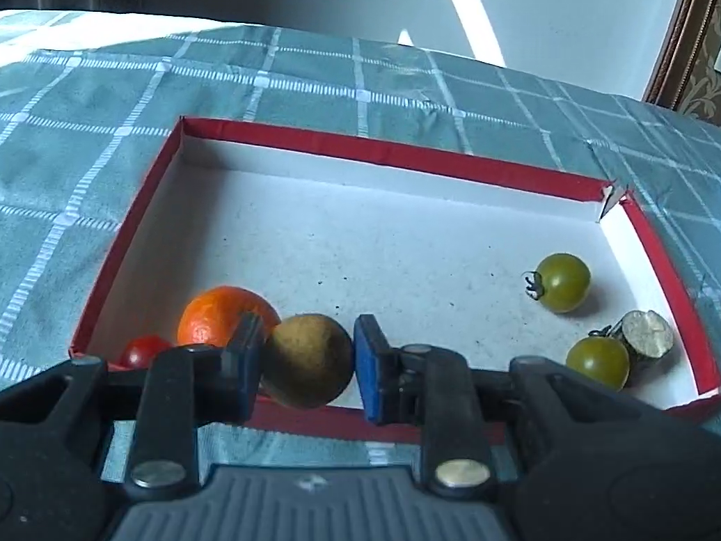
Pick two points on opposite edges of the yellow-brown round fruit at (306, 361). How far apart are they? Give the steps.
True size ≈ 2.6 cm
Edges: (304, 314), (309, 408)
Apparent size = sqrt((309 - 304)^2 + (408 - 314)^2) = 94 px
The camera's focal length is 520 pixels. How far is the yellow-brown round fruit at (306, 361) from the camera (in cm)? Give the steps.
Distance from the camera = focal length * true size / apparent size = 520 * 2.6 / 94 = 14.4 cm
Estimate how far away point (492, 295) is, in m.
0.280
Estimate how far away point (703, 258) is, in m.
0.338
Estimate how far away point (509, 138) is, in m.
0.442
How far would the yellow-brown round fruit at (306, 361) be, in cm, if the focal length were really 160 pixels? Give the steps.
Distance from the camera = focal length * true size / apparent size = 160 * 2.6 / 94 = 4.4 cm
